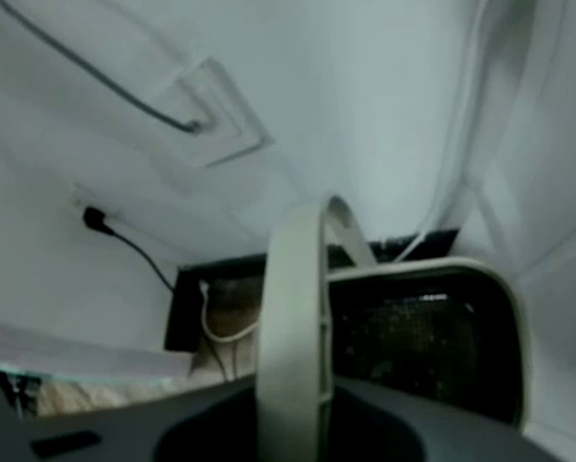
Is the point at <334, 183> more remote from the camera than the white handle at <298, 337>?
Yes.
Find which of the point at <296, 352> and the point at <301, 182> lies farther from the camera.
The point at <301, 182>.
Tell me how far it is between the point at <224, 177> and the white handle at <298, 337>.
Around 8.4 inches.
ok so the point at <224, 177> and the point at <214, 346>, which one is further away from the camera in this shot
The point at <214, 346>.
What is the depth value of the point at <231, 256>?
Around 17.2 inches.
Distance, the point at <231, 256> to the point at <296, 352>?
Around 15.0 inches.
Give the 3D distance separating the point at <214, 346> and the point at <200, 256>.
Around 8.9 inches.
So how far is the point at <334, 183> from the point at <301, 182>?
Around 1.5 inches.
